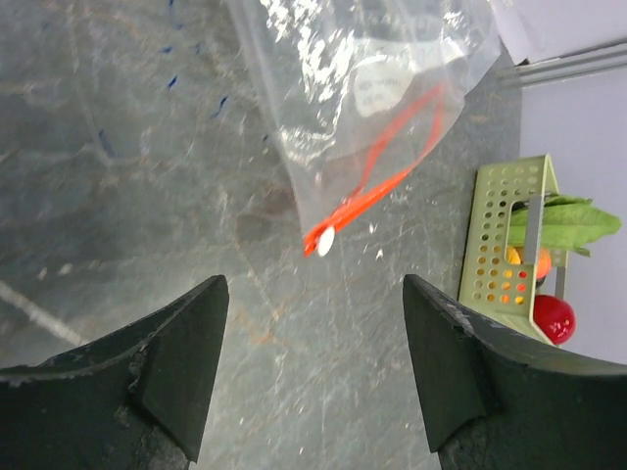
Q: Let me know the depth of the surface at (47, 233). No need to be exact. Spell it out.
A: Thirteen centimetres.
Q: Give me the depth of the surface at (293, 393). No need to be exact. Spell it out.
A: Twenty-four centimetres.
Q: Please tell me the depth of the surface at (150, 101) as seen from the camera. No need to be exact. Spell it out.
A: Sixteen centimetres.
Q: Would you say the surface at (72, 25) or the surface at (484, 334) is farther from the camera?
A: The surface at (72, 25).
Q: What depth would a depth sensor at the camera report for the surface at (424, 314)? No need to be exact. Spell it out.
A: Twelve centimetres.
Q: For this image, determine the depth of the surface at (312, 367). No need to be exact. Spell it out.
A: Twenty-five centimetres.
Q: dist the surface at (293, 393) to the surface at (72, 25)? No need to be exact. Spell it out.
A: Twenty-one centimetres.
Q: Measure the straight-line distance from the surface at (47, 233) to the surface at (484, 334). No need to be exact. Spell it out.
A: Fourteen centimetres.
